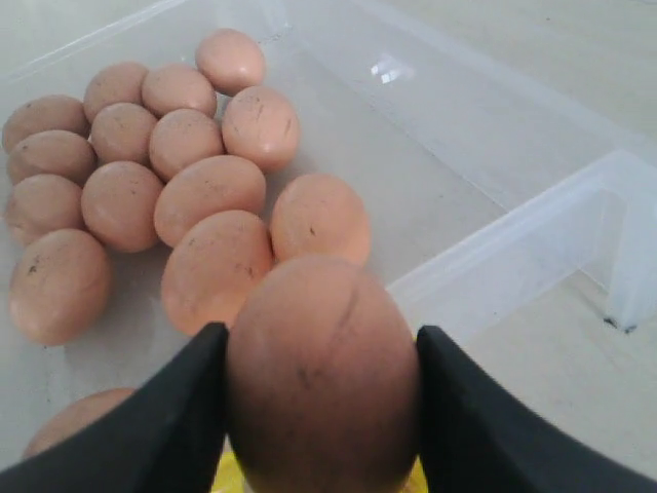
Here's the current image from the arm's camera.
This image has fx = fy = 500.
* **the speckled brown egg at (261, 128) physical width:** 4.4 cm
* **sensor-to-speckled brown egg at (261, 128) distance:** 26.3 cm
